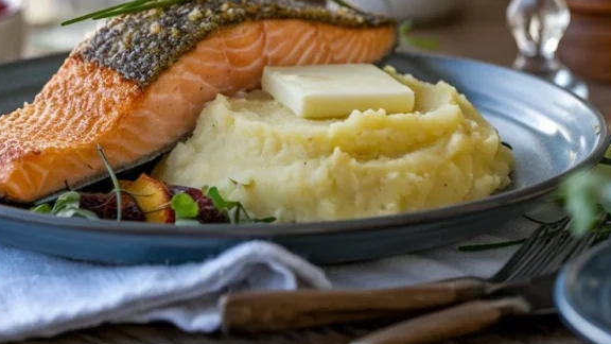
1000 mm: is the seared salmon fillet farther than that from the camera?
no
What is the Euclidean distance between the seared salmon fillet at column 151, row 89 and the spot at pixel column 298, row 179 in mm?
78 mm
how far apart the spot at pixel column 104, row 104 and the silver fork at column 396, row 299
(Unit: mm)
152 mm
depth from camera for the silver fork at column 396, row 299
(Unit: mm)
647 mm
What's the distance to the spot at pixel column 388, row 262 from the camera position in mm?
697 mm
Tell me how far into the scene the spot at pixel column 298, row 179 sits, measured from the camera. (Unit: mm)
695 mm
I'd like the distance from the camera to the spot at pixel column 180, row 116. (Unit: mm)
754 mm
